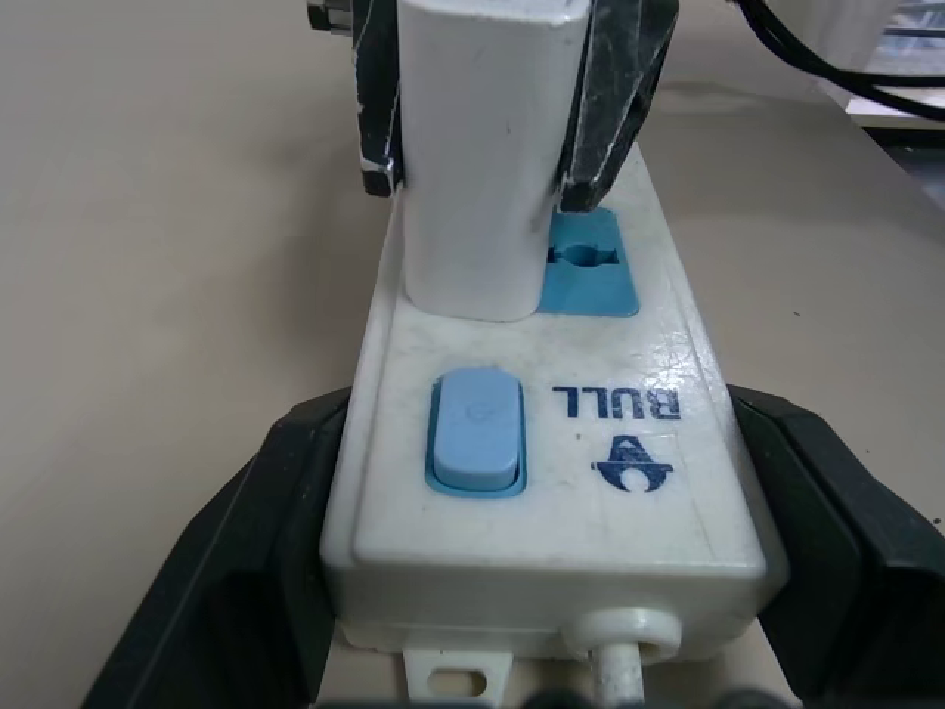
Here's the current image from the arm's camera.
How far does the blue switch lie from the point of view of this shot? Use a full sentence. The estimated depth of the blue switch from the camera is 7.5 cm.
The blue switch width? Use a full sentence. From the image, the width of the blue switch is estimated at 1.2 cm.
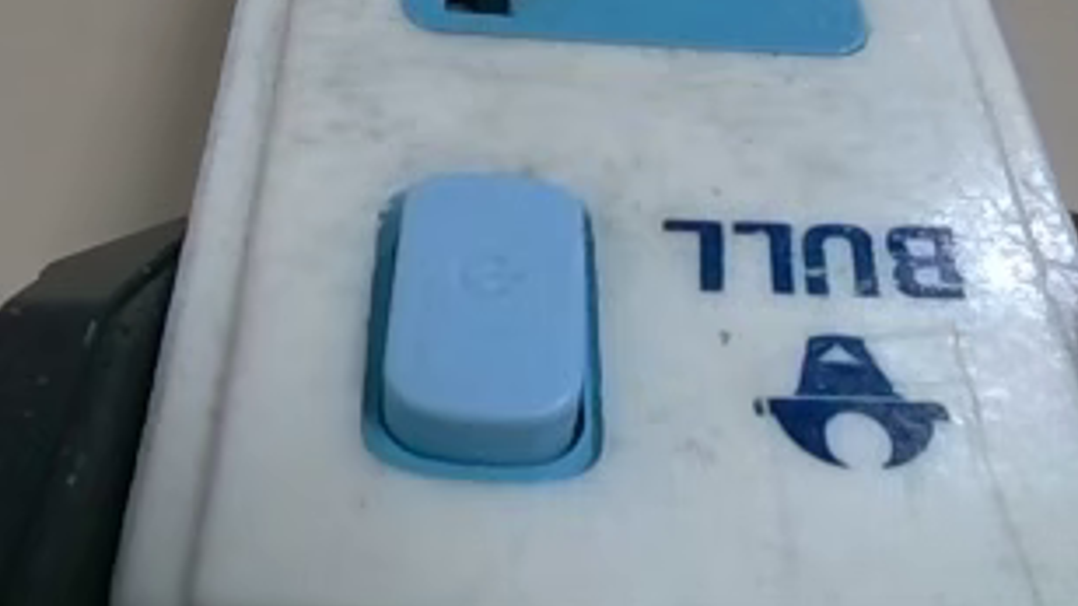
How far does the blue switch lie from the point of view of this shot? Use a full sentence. The estimated depth of the blue switch from the camera is 7.6 cm.
